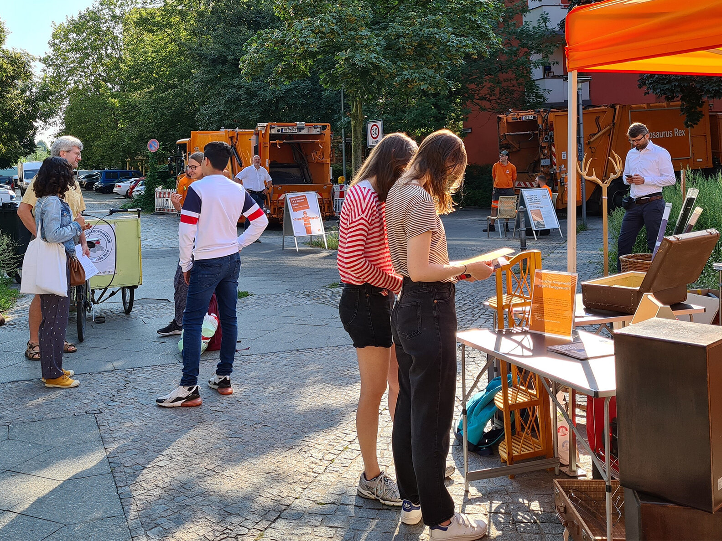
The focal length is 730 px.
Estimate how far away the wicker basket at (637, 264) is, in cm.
527.7
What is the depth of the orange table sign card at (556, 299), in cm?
357.4
